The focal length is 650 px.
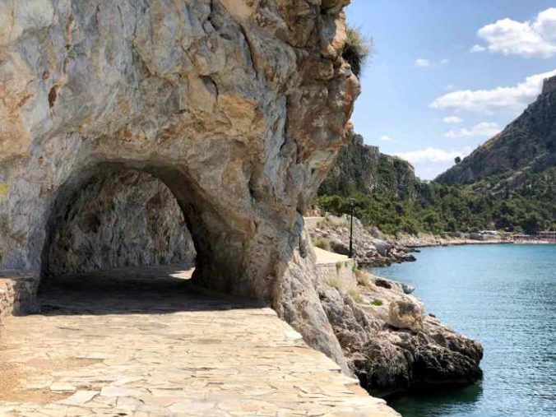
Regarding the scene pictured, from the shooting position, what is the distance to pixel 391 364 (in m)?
20.2

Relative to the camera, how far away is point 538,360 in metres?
24.2

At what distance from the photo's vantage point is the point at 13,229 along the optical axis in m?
10.3

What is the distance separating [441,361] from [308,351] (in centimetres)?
1427

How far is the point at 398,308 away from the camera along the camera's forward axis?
21828 mm

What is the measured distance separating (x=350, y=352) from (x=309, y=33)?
390 inches

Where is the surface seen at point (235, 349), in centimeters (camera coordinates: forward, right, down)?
(854, -56, 186)

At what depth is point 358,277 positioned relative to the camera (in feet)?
97.9

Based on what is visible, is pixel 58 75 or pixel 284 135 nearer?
pixel 58 75

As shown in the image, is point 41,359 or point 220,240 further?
point 220,240

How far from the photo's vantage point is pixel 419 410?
19.2 metres

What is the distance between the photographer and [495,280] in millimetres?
53312

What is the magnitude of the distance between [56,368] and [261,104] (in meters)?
7.64

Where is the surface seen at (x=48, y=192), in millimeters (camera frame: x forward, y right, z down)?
(11078, -3916, -280)

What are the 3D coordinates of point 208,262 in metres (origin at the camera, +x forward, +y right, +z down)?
(16.25, -1.74, 1.36)

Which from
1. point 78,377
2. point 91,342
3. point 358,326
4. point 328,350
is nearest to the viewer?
point 78,377

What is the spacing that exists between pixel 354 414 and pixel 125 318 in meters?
6.14

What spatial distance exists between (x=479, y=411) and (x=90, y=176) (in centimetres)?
1272

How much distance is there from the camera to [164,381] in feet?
21.9

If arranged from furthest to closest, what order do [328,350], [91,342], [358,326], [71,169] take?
[358,326], [328,350], [71,169], [91,342]

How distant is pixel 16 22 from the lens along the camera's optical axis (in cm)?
888

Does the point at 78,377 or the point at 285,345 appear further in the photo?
the point at 285,345

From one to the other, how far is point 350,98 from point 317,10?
7.79 ft
